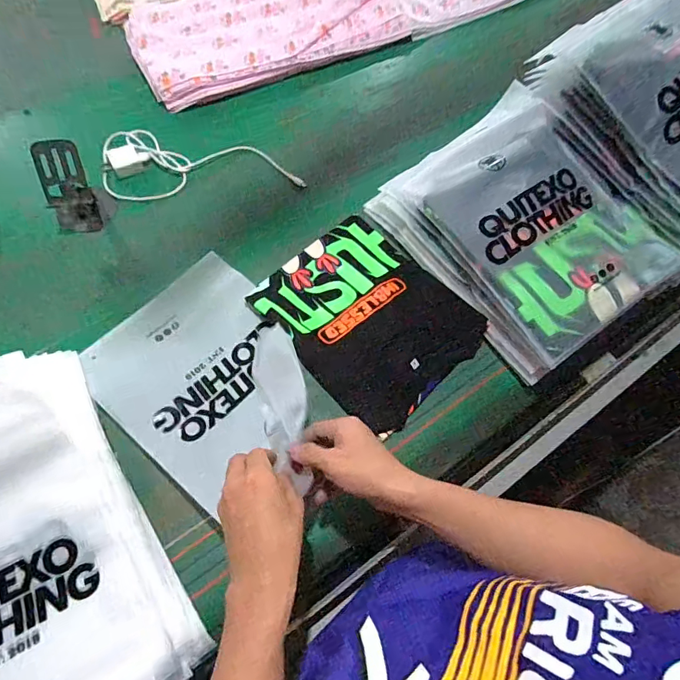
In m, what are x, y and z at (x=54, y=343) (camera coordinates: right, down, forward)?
(-0.383, 0.005, 0.602)

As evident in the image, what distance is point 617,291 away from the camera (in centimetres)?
54.8

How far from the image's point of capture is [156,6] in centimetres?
81.1

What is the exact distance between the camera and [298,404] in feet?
1.538

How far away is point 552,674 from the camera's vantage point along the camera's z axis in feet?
0.770

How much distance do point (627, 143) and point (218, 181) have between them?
587 millimetres

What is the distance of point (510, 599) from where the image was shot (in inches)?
12.07

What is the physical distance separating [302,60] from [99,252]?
19.02 inches

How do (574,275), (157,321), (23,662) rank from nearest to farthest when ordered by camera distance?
(23,662)
(574,275)
(157,321)

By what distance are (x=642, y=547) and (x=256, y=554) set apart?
1.030 ft

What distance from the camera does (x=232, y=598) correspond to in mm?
355

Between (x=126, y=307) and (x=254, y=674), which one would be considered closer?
(x=254, y=674)

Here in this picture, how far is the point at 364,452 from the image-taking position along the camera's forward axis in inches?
16.67

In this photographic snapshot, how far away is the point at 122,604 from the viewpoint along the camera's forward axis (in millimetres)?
452

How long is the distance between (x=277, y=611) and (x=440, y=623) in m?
0.132

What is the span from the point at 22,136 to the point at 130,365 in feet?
1.495

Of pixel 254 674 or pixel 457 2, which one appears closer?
pixel 254 674

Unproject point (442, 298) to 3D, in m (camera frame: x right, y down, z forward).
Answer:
(0.148, -0.060, 0.634)

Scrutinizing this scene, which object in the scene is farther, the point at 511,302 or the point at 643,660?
the point at 511,302

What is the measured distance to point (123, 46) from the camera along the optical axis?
0.821m

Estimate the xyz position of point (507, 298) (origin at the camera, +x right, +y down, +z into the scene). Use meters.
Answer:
(0.212, -0.052, 0.555)

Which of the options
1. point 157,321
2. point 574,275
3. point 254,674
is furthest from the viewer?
point 157,321

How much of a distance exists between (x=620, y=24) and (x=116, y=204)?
738 millimetres
